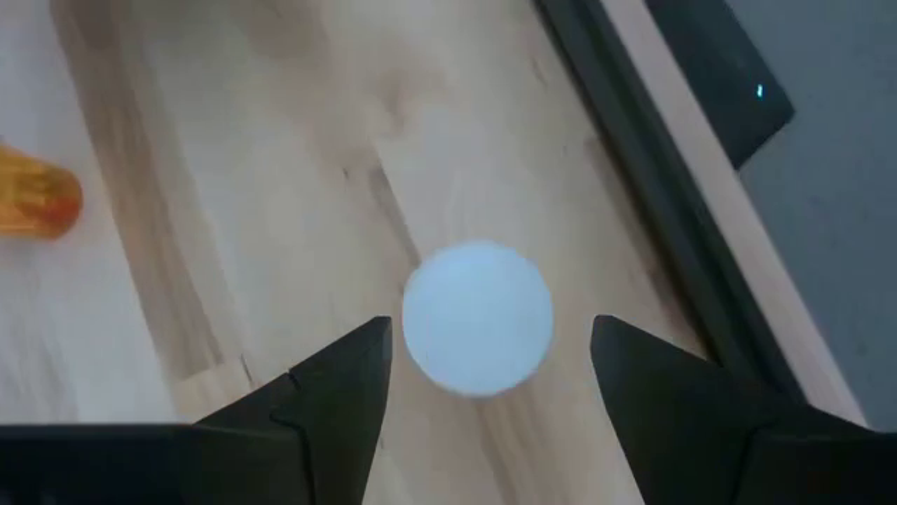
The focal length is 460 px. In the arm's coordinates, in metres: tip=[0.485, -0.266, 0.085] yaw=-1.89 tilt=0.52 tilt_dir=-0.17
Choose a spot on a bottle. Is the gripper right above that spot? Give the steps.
Bottle: at (38, 187)
Going straight down, the gripper lands at: (495, 332)
Gap right in the image ≈ -0.206 m
Gap up in the image ≈ 0.065 m
Image right, in the arm's axes = (cos(yaw), sin(yaw)) = (cos(-1.89), sin(-1.89)) = (-0.314, -0.949)
Image up, in the arm's axes = (-sin(yaw), cos(yaw)) = (0.949, -0.314)
Move = gap right · image right + gap up · image up = -0.206 · (-0.314, -0.949) + 0.065 · (0.949, -0.314) = (0.126, 0.175) m
Target = tip + move = (0.485, -0.266) + (0.126, 0.175) = (0.611, -0.091) m
Length of the move = √(0.126² + 0.175²) = 0.216 m
Lined up (within 0.02 m)? 0.216 ≥ 0.02, so no
